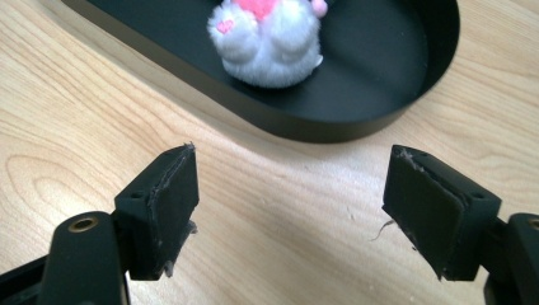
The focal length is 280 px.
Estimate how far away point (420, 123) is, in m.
0.167
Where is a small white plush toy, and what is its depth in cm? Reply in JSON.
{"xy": [262, 31], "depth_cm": 12.9}
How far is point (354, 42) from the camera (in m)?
0.183
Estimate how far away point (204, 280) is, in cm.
13.4
